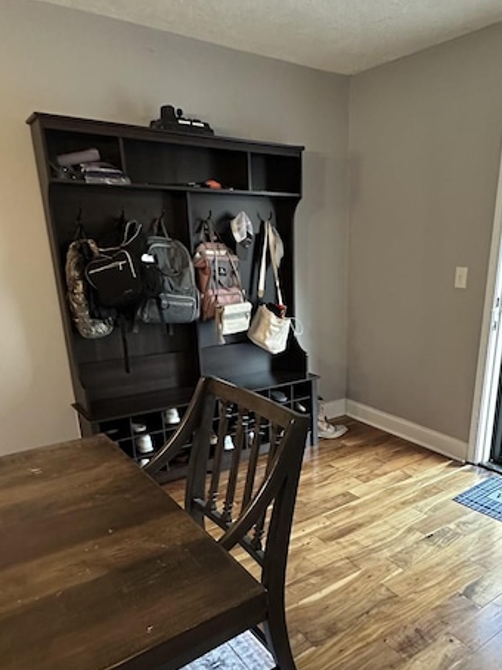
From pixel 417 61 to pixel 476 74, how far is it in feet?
1.50

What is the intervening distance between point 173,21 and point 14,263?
146 cm

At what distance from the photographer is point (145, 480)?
1.36 meters

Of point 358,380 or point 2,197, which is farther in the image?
point 358,380

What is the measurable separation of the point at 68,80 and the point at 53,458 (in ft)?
6.72

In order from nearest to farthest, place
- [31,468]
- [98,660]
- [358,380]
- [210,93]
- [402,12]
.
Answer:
[98,660] < [31,468] < [402,12] < [210,93] < [358,380]

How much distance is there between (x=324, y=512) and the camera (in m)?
2.44

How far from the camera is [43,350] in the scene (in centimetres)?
286

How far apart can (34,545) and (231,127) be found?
276 centimetres

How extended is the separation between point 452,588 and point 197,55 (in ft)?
9.99

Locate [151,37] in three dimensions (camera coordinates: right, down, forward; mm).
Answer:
(-481, -1499, 2968)

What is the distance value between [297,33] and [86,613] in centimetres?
300

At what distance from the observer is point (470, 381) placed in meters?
2.92

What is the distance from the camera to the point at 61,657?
76 centimetres

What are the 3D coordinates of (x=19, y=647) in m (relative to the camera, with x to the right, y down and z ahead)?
(-0.37, 0.51, 0.79)

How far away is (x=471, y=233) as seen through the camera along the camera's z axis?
2.88m

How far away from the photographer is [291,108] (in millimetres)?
3455

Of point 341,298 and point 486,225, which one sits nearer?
point 486,225

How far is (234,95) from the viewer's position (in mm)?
3243

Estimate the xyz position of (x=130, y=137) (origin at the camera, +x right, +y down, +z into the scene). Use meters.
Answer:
(-0.56, -0.92, 2.72)

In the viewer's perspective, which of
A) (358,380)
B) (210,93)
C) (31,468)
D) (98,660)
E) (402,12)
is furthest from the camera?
(358,380)

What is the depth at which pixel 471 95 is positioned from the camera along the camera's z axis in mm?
2839
